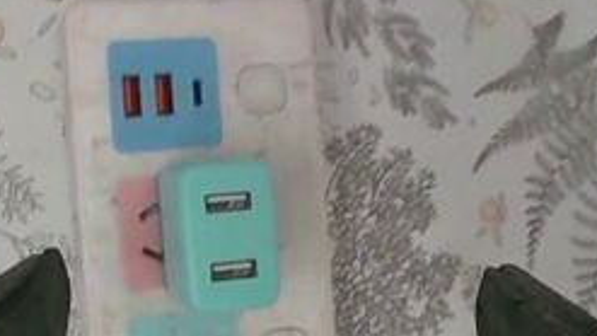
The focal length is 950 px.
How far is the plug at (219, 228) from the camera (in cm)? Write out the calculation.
Physical size ≈ 4.1 cm
Edge pixels: (214, 161), (227, 315)
Size in the image = √((227 - 214)² + (315 - 161)²) = 155 px
Depth = focal length · physical size / size in the image = 950 · 4.1 / 155 = 25.1 cm
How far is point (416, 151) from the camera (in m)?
0.348
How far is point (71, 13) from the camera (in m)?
0.289
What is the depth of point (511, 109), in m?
0.359
